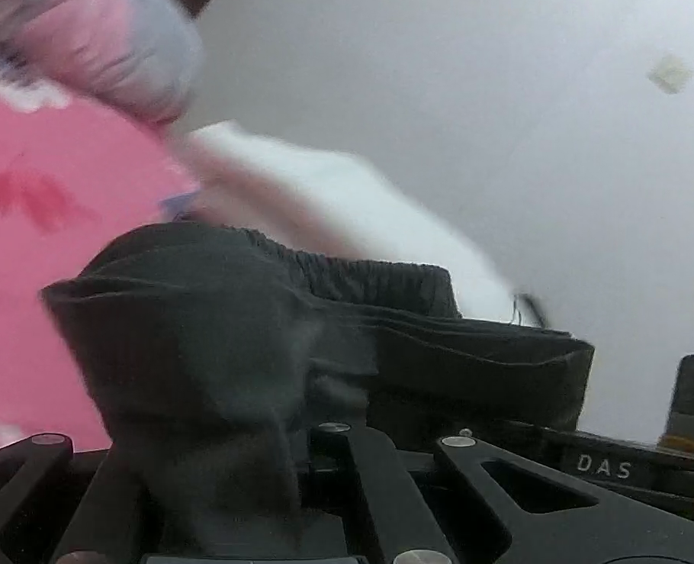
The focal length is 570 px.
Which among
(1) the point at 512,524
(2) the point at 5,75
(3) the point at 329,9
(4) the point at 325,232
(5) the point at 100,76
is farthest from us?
(3) the point at 329,9

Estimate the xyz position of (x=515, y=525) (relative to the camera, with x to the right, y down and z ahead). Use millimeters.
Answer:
(24, 33, 71)

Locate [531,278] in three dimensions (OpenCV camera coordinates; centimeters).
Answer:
(43.0, -0.5, 128.4)

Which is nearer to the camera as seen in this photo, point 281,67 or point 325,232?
point 325,232

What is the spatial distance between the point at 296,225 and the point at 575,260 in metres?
1.054

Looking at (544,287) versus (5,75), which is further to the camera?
(544,287)

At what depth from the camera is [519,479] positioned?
90 mm

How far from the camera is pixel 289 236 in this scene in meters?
0.359

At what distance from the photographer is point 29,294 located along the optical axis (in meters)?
0.355

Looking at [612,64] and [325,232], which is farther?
[612,64]

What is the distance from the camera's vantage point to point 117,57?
30.63 inches

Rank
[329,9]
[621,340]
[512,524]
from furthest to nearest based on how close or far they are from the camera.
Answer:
[329,9] → [621,340] → [512,524]

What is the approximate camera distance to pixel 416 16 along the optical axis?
1.480 m

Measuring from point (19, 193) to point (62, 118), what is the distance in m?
0.256

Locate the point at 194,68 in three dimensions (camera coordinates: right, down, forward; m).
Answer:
(-0.260, -0.379, 0.936)

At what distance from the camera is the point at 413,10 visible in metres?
1.485

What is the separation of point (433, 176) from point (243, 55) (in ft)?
2.524

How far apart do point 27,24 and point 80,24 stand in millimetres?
87

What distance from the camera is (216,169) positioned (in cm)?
38.0

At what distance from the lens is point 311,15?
1.622 meters

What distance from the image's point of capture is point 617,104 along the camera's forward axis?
124.0cm

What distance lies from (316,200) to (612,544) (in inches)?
11.80

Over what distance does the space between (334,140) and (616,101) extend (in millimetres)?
761
